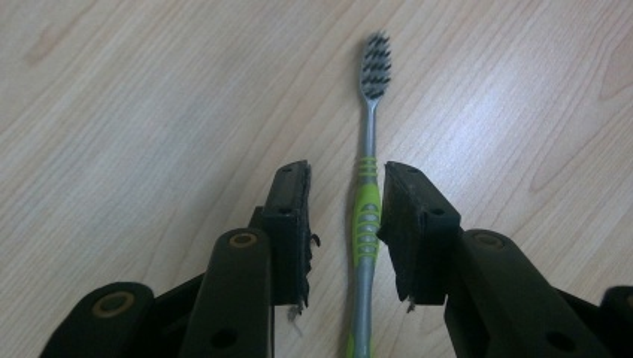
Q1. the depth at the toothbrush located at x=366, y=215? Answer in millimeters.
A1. 150 mm

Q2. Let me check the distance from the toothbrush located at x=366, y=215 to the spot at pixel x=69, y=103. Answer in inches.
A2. 5.8 in

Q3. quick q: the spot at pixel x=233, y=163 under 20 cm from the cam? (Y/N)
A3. Y

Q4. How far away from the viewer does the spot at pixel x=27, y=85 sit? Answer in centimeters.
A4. 14.8 cm

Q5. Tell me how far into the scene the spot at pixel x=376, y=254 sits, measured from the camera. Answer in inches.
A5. 6.1 in

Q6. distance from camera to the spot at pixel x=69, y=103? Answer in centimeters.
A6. 14.9 cm

